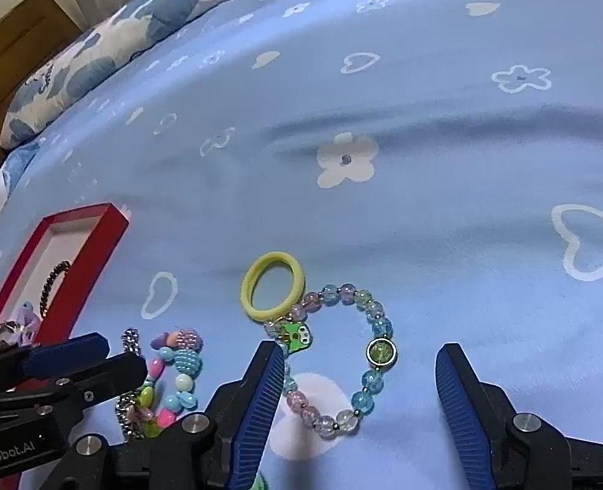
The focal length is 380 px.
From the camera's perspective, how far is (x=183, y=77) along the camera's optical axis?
515 millimetres

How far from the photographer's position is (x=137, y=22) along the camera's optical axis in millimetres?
867

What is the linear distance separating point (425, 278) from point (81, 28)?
2.126m

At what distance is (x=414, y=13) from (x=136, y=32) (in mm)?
874

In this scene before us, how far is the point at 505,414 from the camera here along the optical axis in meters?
0.074

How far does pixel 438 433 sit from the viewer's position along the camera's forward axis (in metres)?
0.113

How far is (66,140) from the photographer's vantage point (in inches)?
29.55

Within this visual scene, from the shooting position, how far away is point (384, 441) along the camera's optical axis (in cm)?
12.0

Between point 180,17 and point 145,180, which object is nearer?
point 145,180

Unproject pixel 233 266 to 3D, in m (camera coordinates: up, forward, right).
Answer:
(-0.012, 0.221, -0.040)

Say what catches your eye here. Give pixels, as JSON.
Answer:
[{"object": "yellow hair tie", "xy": [271, 286]}, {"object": "glass bead bracelet", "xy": [348, 354]}]

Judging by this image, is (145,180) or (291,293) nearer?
(291,293)

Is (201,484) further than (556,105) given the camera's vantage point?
No

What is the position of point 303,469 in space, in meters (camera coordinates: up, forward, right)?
(-0.086, 0.127, -0.002)

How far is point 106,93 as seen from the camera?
31.40 inches

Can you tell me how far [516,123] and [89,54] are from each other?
1.235 m

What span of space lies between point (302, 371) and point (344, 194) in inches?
4.03

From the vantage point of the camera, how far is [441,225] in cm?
16.8
